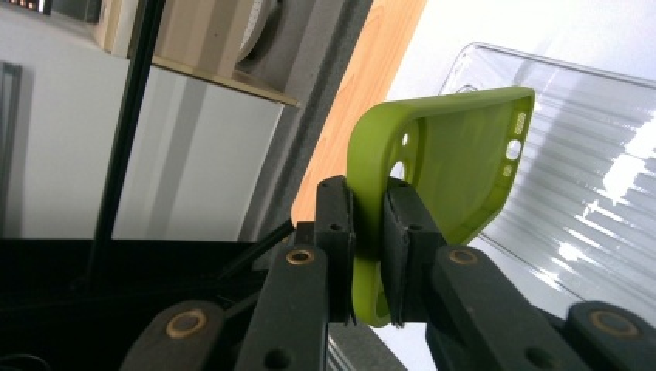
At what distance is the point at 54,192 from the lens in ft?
3.512

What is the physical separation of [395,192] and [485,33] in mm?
245

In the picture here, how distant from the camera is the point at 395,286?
81 mm

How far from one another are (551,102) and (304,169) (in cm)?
122.2

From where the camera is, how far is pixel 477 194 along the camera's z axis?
0.185 metres

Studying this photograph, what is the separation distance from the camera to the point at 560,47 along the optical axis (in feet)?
0.761

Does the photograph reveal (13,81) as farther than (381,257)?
Yes

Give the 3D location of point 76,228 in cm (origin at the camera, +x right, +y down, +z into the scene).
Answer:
(-87.7, 14.9, 115.6)

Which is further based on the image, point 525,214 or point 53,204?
point 53,204

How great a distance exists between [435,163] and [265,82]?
1.688 metres

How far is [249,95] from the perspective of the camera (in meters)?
1.335

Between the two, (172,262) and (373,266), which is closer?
(373,266)

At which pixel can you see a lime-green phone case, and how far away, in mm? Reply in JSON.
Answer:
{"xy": [441, 163], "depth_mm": 130}

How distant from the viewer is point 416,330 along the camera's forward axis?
294 mm

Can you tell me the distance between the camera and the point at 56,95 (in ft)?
3.173

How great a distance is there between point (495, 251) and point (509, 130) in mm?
103

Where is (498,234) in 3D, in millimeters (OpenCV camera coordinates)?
(127, 37, 250)

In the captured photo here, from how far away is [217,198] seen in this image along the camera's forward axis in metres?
1.457

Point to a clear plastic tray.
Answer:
[588,178]
